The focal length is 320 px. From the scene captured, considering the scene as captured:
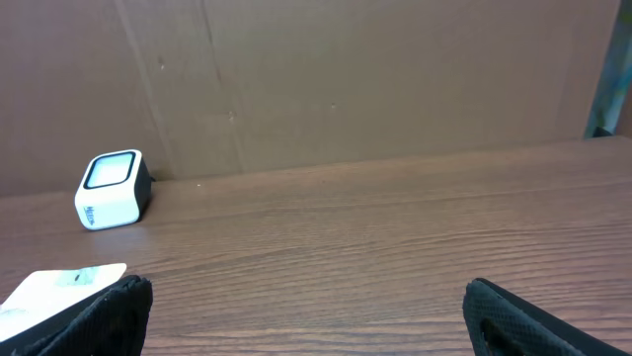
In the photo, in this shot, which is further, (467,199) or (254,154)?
(254,154)

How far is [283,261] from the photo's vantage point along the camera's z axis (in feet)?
1.284

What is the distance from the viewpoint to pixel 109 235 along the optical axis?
49.3 cm

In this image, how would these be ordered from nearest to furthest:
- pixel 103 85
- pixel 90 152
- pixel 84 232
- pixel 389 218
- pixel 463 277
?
pixel 463 277
pixel 389 218
pixel 84 232
pixel 103 85
pixel 90 152

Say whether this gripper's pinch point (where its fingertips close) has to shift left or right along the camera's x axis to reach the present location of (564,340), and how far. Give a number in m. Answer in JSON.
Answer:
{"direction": "right", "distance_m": 0.047}

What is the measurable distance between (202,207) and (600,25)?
74.0 centimetres

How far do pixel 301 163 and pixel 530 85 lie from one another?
448 millimetres

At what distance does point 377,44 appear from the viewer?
0.551m

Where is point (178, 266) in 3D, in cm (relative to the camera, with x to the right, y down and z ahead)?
(-17.1, 11.4, 40.5)

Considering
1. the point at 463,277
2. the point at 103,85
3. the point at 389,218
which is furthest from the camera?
the point at 103,85

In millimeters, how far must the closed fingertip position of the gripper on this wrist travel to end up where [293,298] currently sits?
259

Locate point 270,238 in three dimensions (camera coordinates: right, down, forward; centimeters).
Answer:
(-5.9, 8.5, 43.8)

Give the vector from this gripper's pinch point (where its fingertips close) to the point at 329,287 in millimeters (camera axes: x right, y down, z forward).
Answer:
(17, 84, 249)

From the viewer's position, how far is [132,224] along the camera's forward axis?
513 mm

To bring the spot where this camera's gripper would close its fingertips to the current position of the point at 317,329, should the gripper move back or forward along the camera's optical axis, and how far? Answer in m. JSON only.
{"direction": "forward", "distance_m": 0.203}

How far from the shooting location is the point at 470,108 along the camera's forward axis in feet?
1.958

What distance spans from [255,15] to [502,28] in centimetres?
41.8

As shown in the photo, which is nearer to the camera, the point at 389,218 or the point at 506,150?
the point at 389,218

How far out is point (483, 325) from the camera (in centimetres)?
8.5

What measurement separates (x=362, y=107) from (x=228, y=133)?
261 mm

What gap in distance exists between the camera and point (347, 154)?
637 mm

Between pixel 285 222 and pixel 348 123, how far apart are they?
0.246 meters

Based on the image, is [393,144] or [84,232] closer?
[84,232]

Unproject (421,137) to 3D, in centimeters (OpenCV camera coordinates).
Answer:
(21.0, -7.5, 62.2)

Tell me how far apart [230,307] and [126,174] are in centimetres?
32.1

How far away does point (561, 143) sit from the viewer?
0.599 m

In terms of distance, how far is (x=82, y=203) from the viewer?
1.612ft
